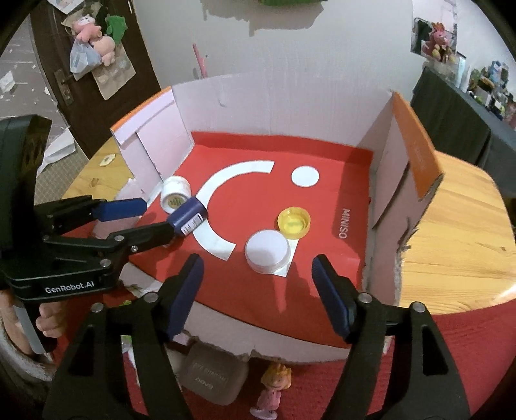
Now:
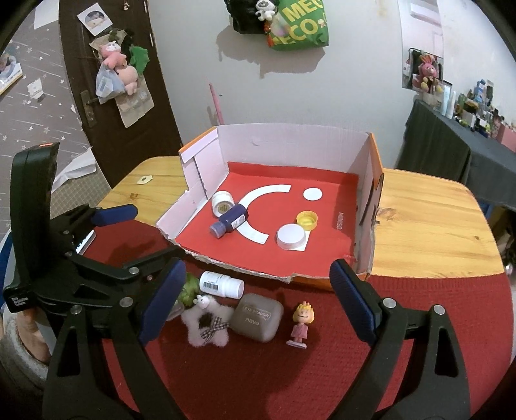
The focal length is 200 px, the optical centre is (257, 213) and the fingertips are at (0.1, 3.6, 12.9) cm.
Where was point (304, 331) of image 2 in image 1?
[276, 400]
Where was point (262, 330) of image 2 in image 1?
[218, 394]
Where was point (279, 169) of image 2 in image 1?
[260, 139]
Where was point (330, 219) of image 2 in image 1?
[329, 219]
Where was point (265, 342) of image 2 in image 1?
[223, 405]
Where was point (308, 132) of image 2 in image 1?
[301, 85]
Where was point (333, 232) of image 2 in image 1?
[333, 242]
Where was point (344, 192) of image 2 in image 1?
[351, 174]
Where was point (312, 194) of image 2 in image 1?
[304, 177]
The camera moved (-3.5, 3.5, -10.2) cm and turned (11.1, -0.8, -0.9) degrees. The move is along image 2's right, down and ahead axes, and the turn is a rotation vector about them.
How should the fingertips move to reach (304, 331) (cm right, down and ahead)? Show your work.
In image 1: (276, 400)
Lens distortion: too large to triangulate
Depth by eye ≈ 17.0 cm
Right of the camera ≈ 4.7 cm
Down from the camera ≈ 11.8 cm
Offset = (right, down, depth) − fingertips = (4.7, 11.8, 17.0) − (0.1, 3.6, 12.9) = (4.6, 8.2, 4.1) cm
Between the fingers? no
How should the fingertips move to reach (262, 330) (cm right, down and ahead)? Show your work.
In image 1: (218, 394)
Lens distortion: too large to triangulate
Depth by eye ≈ 17.4 cm
Right of the camera ≈ 0.5 cm
Down from the camera ≈ 11.6 cm
Offset = (right, down, depth) − fingertips = (0.5, 11.6, 17.4) − (0.1, 3.6, 12.9) = (0.4, 8.0, 4.5) cm
Between the fingers? no
